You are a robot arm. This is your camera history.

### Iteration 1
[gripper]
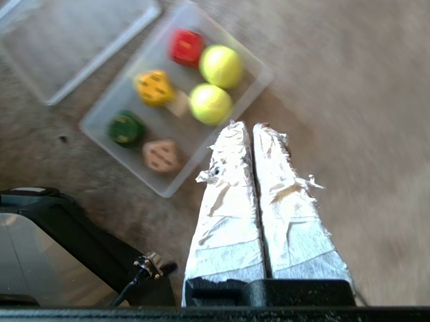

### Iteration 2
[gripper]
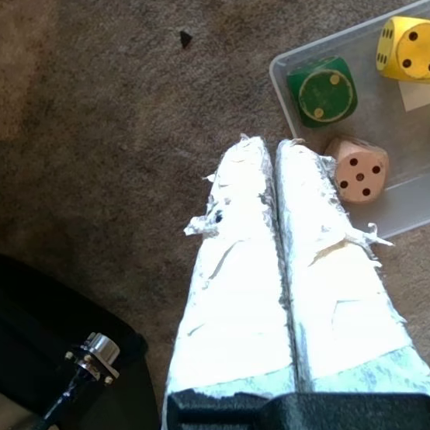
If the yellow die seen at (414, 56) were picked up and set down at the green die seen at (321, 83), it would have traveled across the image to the left.
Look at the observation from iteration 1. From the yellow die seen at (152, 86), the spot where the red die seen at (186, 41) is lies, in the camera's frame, 6 cm right, 8 cm up and 0 cm back.
